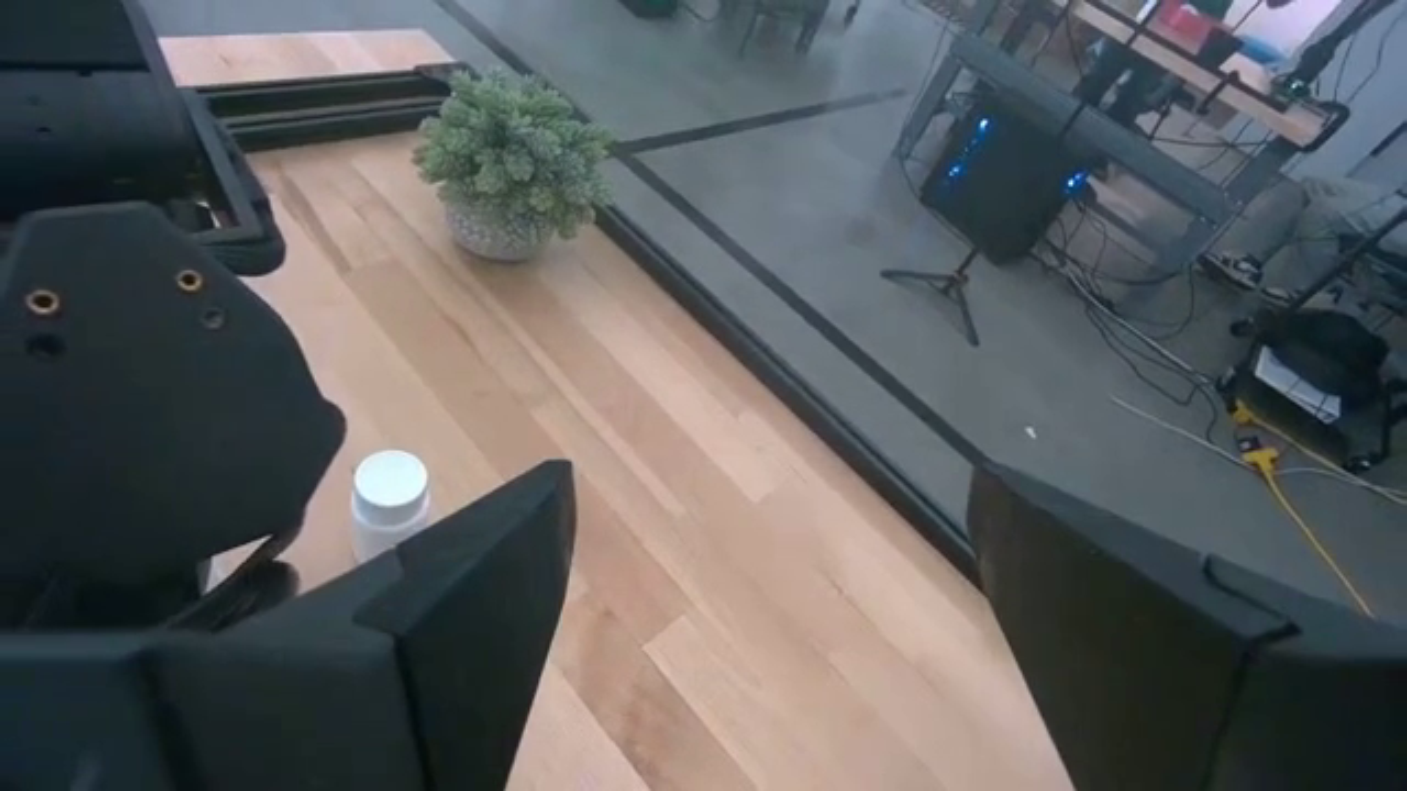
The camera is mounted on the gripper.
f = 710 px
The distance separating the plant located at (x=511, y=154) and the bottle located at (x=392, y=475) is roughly 10 in.
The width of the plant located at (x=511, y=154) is 5 in.
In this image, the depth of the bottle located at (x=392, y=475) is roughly 15 in.
